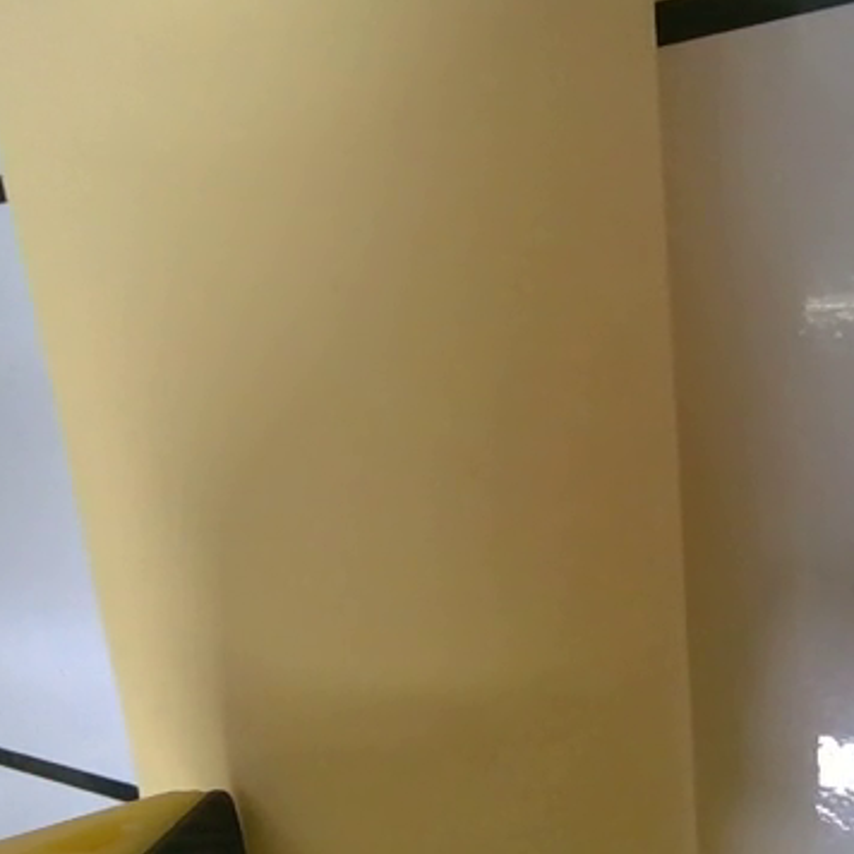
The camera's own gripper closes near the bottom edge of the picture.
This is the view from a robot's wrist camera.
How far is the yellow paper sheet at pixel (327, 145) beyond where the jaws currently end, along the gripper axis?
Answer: roughly 21mm
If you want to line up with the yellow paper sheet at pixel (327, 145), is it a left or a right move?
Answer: left
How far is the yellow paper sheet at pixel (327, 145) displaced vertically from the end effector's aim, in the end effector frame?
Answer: up by 62mm
